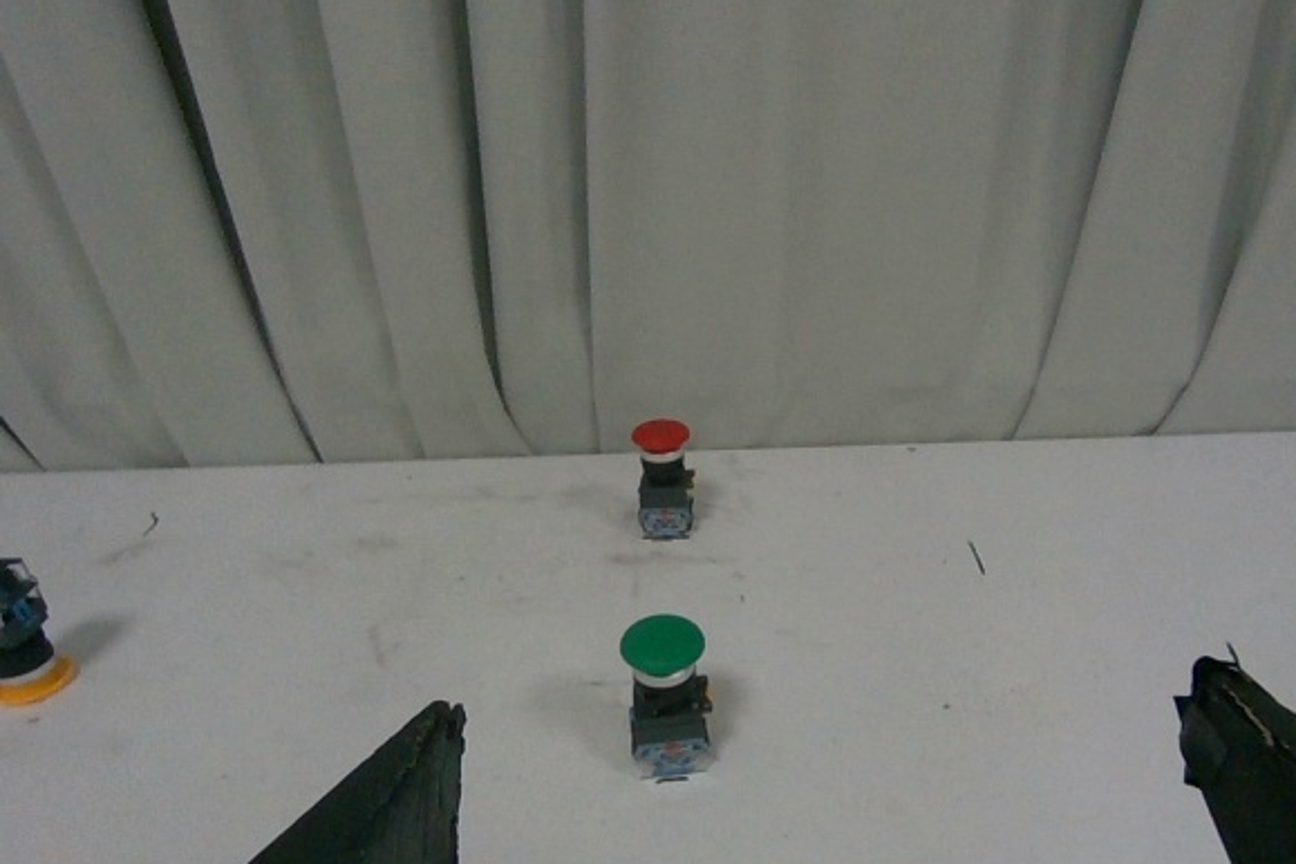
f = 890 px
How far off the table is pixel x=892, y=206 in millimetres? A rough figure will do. Pixel x=892, y=206 is 194 millimeters above the table.
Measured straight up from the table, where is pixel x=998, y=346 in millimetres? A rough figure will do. Relative to the table, the height of pixel x=998, y=346 is 88 millimeters.
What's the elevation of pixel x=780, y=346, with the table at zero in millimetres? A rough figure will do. Measured up from the table, pixel x=780, y=346 is at 93 millimeters.
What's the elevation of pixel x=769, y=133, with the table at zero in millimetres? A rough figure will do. Relative to the table, the height of pixel x=769, y=133 is 242 millimeters.
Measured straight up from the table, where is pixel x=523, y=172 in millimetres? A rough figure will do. Relative to the table, the height of pixel x=523, y=172 is 224 millimeters.
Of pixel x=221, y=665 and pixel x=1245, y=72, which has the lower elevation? Of pixel x=221, y=665 and pixel x=1245, y=72, pixel x=221, y=665 is lower.
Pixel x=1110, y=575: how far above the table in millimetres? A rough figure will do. Measured up from the table, pixel x=1110, y=575 is at 0 millimeters.
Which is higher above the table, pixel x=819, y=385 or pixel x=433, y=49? The one that's higher is pixel x=433, y=49.
